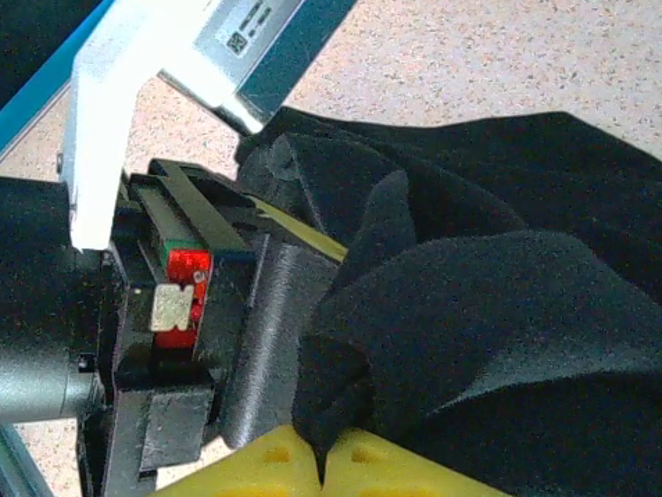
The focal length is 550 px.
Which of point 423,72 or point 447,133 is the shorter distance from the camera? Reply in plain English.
Point 447,133.
